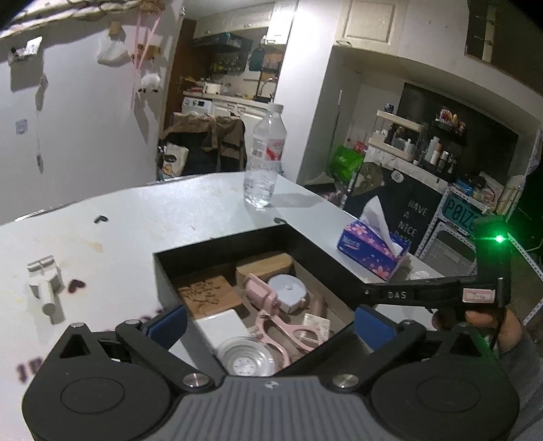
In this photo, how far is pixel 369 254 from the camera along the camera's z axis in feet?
1.39

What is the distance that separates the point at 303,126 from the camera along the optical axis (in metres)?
1.69

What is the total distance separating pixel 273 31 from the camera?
1.55 m

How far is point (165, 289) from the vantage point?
23.3cm

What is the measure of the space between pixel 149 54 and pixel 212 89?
6.034 feet

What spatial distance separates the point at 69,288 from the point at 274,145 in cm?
43.7

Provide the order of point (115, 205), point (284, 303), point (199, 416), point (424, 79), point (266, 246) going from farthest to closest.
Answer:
point (424, 79), point (115, 205), point (266, 246), point (284, 303), point (199, 416)

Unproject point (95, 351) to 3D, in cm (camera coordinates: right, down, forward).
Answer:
(-5.8, 3.5, 6.5)

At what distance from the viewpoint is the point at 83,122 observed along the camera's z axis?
2.379ft

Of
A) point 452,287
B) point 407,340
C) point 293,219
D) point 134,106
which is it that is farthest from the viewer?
point 134,106

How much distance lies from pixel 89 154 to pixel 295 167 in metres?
1.42

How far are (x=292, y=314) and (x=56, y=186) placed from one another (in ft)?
3.58

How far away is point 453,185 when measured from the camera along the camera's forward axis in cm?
114.3

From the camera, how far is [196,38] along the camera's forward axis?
2256 millimetres

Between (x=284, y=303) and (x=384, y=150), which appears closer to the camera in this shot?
(x=284, y=303)

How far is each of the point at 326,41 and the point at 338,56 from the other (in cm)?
13.6

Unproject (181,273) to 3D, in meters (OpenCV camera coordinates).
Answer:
(-0.105, 0.031, 0.288)

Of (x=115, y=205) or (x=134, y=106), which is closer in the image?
(x=115, y=205)

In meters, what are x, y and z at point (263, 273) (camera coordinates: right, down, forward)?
(-0.010, 0.034, 0.329)

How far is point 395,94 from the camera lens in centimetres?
151.7

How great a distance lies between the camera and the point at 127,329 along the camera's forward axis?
8.2cm

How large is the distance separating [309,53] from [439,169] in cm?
120.6

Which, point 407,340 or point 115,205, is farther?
point 115,205
